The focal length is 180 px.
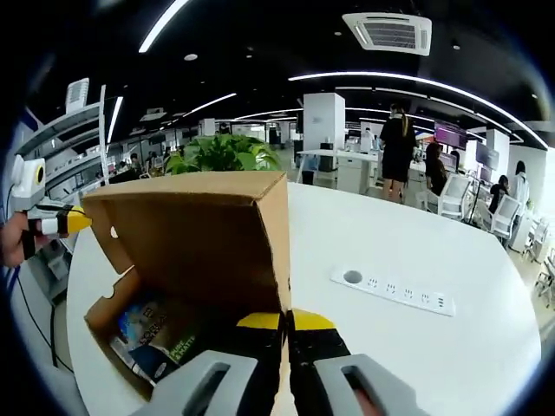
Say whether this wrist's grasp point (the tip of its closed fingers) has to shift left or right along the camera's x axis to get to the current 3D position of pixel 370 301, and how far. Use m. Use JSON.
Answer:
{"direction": "right", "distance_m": 0.149}

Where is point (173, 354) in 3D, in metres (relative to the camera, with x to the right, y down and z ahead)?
(-0.125, 0.148, 0.138)

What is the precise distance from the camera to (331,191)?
906mm

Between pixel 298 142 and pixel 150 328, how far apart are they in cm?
574.3

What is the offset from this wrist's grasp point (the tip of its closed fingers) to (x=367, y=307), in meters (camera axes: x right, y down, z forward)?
(0.137, 0.097, 0.152)

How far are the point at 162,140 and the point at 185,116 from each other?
1165mm

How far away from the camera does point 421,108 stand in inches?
149.92

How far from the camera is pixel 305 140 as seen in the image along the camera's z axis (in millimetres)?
5178

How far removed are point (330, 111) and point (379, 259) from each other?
540.9cm

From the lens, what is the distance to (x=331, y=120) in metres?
4.61

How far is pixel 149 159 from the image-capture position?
173.54 inches

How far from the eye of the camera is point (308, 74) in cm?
307.9

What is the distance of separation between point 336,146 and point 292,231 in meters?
5.10

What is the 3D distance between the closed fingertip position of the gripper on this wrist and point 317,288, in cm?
22.4

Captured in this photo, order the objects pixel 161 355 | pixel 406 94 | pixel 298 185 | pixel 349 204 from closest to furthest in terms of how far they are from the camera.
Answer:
pixel 161 355 < pixel 349 204 < pixel 298 185 < pixel 406 94

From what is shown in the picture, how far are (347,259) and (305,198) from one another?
1.425ft

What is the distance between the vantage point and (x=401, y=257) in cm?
39.8

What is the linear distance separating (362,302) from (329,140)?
5358 mm

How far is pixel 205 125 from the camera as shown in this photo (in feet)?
16.93

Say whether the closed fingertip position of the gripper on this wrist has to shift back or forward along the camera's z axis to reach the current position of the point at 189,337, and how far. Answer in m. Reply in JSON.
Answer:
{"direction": "forward", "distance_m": 0.035}

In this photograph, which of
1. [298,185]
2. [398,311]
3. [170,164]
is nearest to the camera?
[398,311]

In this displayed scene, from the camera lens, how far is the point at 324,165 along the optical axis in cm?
435.2

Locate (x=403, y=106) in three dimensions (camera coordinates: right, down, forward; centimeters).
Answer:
(375.6, -368.0, 398.3)

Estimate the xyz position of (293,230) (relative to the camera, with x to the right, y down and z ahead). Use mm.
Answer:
(27, 22, 544)

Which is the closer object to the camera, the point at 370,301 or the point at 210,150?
the point at 370,301

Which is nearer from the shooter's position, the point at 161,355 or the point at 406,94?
the point at 161,355

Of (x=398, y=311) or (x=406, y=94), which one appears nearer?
(x=398, y=311)
